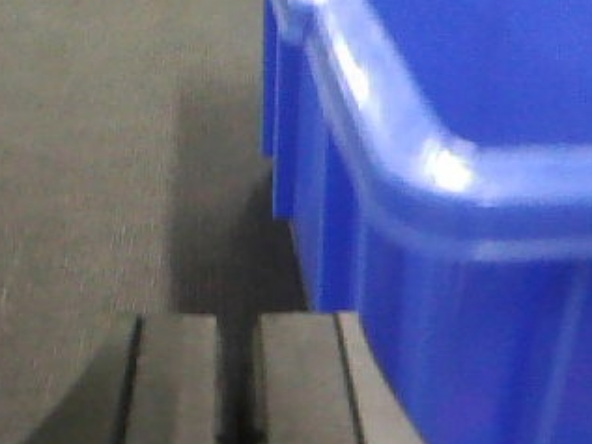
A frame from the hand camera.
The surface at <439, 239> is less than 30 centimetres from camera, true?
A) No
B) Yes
B
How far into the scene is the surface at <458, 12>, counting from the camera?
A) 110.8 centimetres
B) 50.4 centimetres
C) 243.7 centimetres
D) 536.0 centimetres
B
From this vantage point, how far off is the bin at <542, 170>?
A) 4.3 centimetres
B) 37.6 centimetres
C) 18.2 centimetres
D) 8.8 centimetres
C
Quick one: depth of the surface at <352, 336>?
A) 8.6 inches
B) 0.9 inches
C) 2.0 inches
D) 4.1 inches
D
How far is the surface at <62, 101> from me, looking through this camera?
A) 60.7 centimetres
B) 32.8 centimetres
A
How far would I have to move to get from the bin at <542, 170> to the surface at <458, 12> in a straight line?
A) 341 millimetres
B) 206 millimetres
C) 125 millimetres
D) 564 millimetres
A
